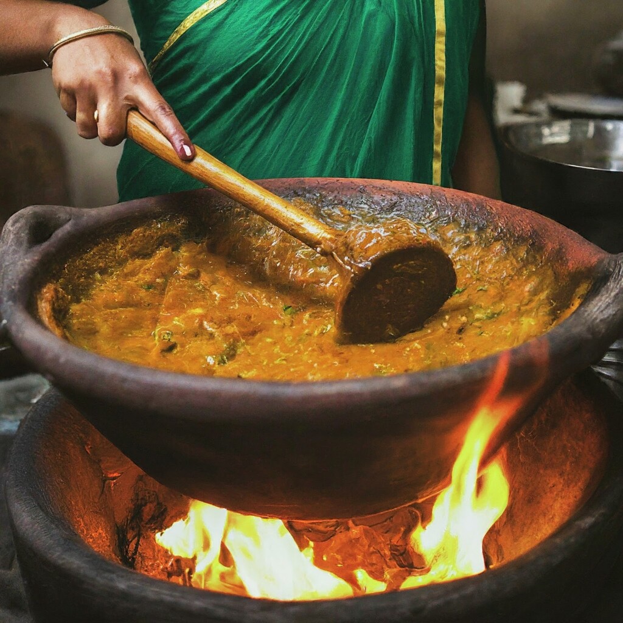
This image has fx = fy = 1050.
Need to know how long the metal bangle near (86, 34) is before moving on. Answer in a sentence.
Based on the photo, the length of the metal bangle near (86, 34) is estimated at 6.3 cm.
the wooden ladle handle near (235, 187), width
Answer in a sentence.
Edge to edge, the wooden ladle handle near (235, 187) spans 1.9 cm.
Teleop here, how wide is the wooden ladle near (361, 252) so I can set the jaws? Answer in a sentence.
For the wooden ladle near (361, 252), the width is 7.5 cm.
